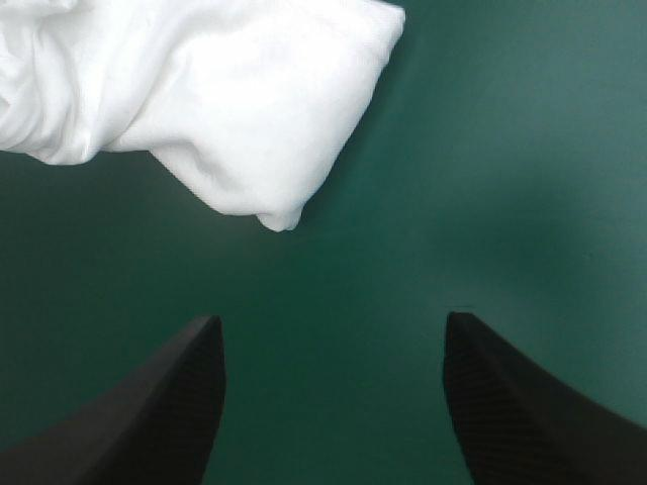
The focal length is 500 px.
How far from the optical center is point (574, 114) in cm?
21.6

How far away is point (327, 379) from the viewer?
269 mm

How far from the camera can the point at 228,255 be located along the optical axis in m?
0.290

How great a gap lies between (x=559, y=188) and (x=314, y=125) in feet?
0.364

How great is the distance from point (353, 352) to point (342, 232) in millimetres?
63

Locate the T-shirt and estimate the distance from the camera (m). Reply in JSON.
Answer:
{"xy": [234, 112], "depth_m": 0.226}

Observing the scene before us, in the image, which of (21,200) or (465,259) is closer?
(465,259)

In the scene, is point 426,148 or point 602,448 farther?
point 426,148

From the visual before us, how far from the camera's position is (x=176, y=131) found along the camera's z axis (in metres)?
0.230

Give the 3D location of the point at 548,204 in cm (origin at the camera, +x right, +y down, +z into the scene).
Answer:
(10.0, -0.6, 22.2)

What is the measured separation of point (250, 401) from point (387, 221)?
0.134 m

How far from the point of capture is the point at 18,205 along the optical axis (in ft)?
1.181

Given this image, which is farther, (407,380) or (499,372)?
(407,380)

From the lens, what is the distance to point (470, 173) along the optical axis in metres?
0.234

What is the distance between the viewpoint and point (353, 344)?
0.858ft

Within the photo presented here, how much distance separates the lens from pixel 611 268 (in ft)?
0.698

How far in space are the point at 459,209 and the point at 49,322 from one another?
293 mm

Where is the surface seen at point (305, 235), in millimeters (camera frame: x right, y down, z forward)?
(-9, 9, 269)
